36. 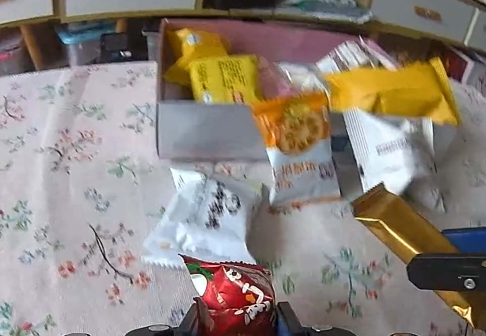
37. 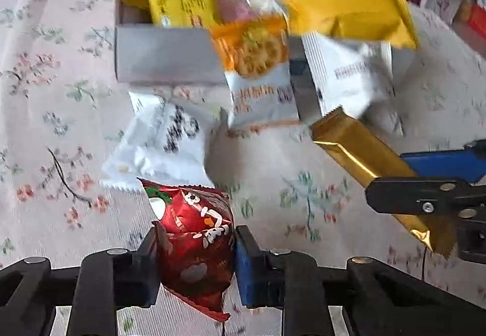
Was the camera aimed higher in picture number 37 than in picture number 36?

no

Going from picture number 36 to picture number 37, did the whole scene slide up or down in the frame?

up

